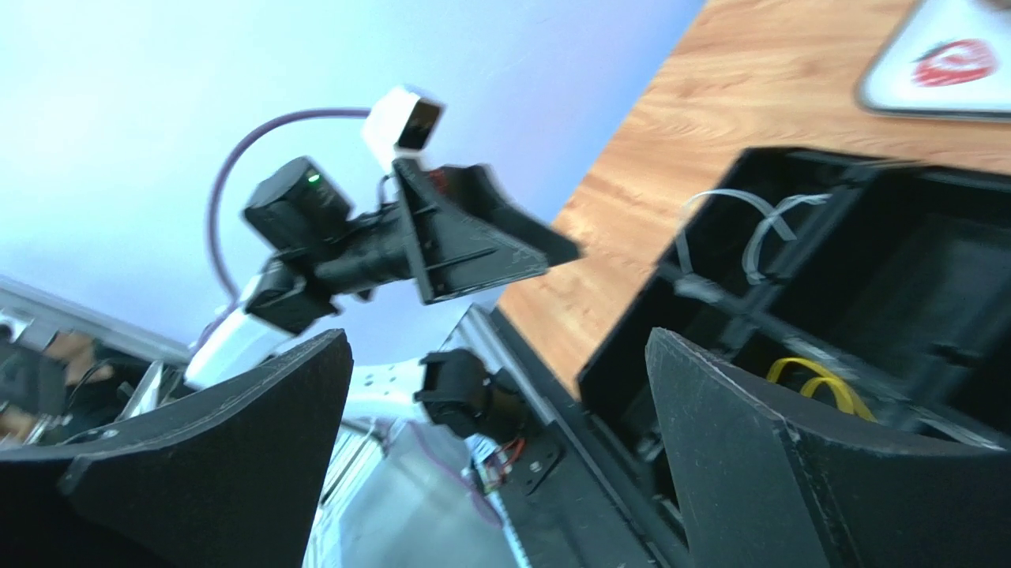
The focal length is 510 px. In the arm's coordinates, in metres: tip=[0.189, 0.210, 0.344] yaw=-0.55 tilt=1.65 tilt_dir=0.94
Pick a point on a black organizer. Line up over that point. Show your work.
Black organizer: at (879, 300)
Spot straight below the gripper: below the picture
Offset right in the picture ~ 0.073 m
Offset up in the picture ~ 0.176 m
Picture right, in the arm's axes = (cos(yaw), sin(yaw)) = (cos(-0.55), sin(-0.55)) = (0.853, -0.523)
Picture up, in the arm's axes = (-sin(yaw), cos(yaw)) = (0.523, 0.853)
Move = offset right * picture right + offset up * picture up = 0.073 * (0.853, -0.523) + 0.176 * (0.523, 0.853) = (0.154, 0.112) m
New position = tip + move = (0.189, 0.210) + (0.154, 0.112) = (0.343, 0.322) m
Length of the move = sqrt(0.154**2 + 0.112**2) = 0.190 m
Lined up already (within 0.02 m)? 0.190 >= 0.02, so no
